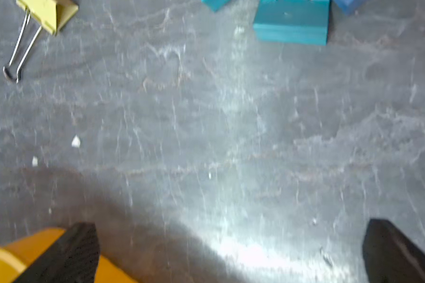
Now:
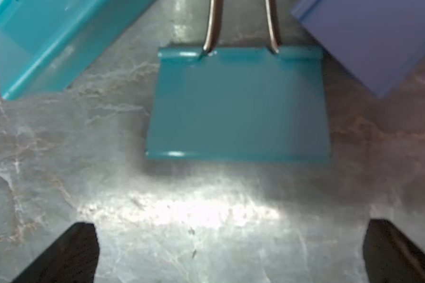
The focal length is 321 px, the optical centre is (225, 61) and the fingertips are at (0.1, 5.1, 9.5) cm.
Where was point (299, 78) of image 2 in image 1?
[319, 6]
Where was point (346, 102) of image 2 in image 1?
[341, 25]
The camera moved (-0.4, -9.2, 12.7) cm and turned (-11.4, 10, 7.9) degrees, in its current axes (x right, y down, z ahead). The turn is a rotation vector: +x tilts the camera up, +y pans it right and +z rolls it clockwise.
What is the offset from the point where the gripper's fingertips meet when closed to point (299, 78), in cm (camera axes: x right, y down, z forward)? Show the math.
Same point in image 1: (319, 6)
Lens distortion: small
Corrected for the turn = (319, 6) rotated by (11.4, -10, -7.9) degrees = (251, -69)
Shift in y = -69 - 78 = -147 px
Pixels from centre = -69 - 61 = -130 px
Depth = (focal length * move down - pixels from centre * move ahead) / shift = (321 * (-9.2) - (-130) * 12.7) / (-147) = (-2953.2 - (-1651)) / (-147) = -1302.2 / (-147) = 8.9 cm
Right of the camera = (x - centre x) * depth / focal length = (299 - 225) * 8.9 / 321 = 2.1 cm
Down from the camera = (y - centre y) * depth / focal length = (78 - 61) * 8.9 / 321 = 0.5 cm
Offset = (right, down, depth) - fingertips = (2.1, 0.5, 8.9) - (0.1, 5.1, 9.5) = (2.0, -4.6, -0.6) cm
Would the fingertips close on that exact spot? no
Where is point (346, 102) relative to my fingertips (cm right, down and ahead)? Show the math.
Same point in image 1: (341, 25)
Lens distortion: small
Corrected for the turn = (341, 25) rotated by (11.4, -10, -7.9) degrees = (274, -51)
Shift in y = -51 - 102 = -153 px
Pixels from centre = -51 - 61 = -112 px
Depth = (focal length * move down - pixels from centre * move ahead) / shift = (321 * (-9.2) - (-112) * 12.7) / (-153) = (-2953.2 - (-1422.4)) / (-153) = -1530.8 / (-153) = 10.0 cm
Right of the camera = (x - centre x) * depth / focal length = (346 - 225) * 10.0 / 321 = 3.8 cm
Down from the camera = (y - centre y) * depth / focal length = (102 - 61) * 10.0 / 321 = 1.3 cm
Offset = (right, down, depth) - fingertips = (3.8, 1.3, 10.0) - (0.1, 5.1, 9.5) = (3.7, -3.8, 0.5) cm
Would the fingertips close on that exact spot? no
